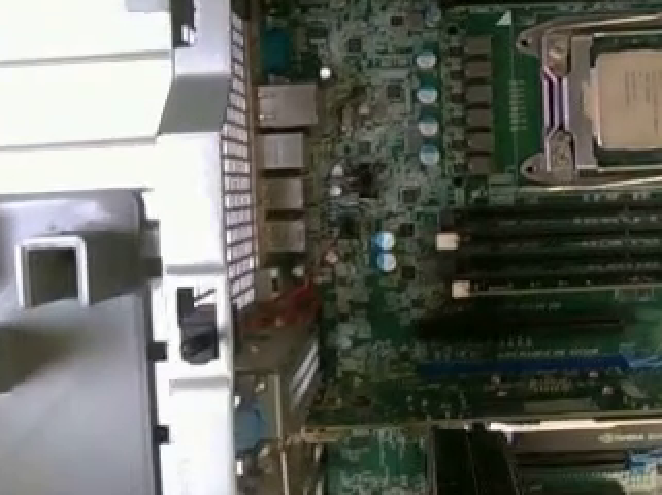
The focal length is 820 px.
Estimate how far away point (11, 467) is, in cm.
37.5
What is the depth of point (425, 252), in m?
0.359
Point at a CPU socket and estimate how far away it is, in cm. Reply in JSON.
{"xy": [636, 85], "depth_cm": 35.1}
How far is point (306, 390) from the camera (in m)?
0.303
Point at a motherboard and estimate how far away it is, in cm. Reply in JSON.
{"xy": [611, 157], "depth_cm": 35.5}
